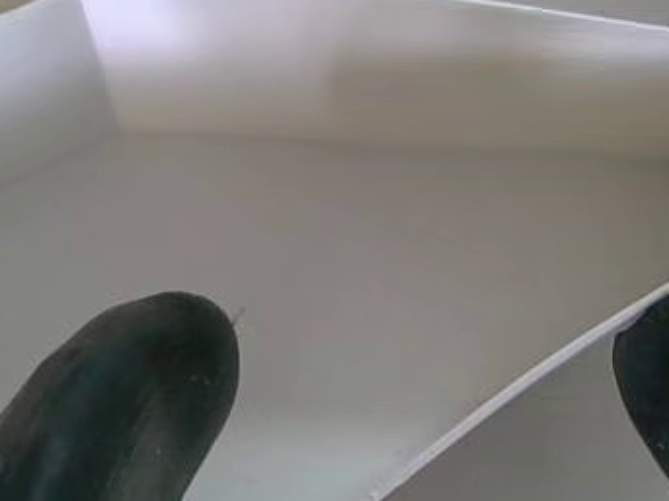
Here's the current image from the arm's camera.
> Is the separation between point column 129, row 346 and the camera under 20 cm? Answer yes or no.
Yes
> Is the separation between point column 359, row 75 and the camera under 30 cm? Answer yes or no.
Yes
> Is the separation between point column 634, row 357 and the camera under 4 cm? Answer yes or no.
No
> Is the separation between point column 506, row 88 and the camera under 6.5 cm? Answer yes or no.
No
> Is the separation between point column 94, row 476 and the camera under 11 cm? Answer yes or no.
Yes
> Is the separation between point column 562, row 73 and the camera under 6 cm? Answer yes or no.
No
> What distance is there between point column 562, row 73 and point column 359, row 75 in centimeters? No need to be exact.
Approximately 3 cm
